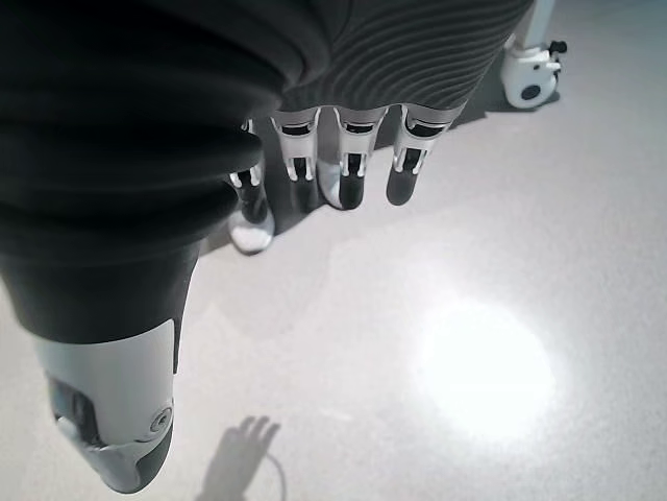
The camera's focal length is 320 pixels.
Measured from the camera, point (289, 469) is 50 cm away.
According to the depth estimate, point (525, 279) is 56 cm from the camera.
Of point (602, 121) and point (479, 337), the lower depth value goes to point (479, 337).
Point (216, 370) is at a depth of 59 cm.
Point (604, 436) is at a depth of 44 cm.
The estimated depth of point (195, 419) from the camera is 56 cm.
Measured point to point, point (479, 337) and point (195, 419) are 51 cm apart.
